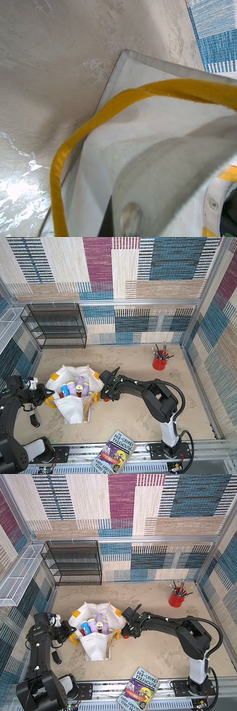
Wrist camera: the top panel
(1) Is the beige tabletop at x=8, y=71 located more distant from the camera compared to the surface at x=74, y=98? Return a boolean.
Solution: false
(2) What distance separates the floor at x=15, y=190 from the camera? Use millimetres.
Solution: Estimated at 169 millimetres.
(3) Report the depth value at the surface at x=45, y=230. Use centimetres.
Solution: About 20.1 centimetres.
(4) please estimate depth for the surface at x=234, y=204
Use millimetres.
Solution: The depth is 253 millimetres.
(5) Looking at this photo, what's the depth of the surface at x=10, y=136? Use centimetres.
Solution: About 15.7 centimetres from the camera.
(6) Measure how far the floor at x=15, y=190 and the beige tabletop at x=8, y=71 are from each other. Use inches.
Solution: Roughly 5.3 inches.
